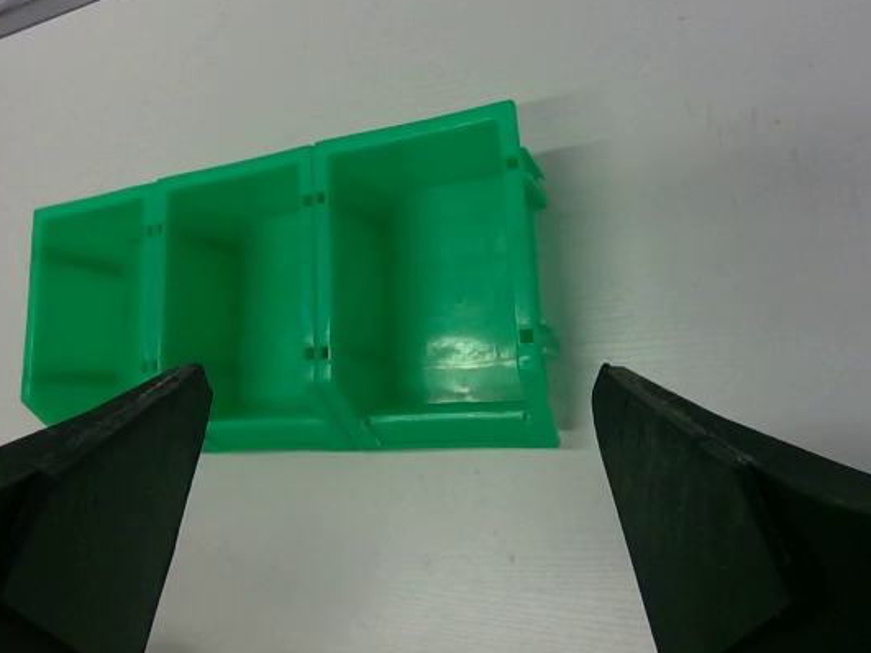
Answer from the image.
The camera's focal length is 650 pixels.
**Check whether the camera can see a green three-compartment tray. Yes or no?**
Yes

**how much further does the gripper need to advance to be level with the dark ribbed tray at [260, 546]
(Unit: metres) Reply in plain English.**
I can't see the dark ribbed tray here.

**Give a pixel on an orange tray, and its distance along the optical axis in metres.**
I'd need a view that shows the orange tray, and this one doesn't.

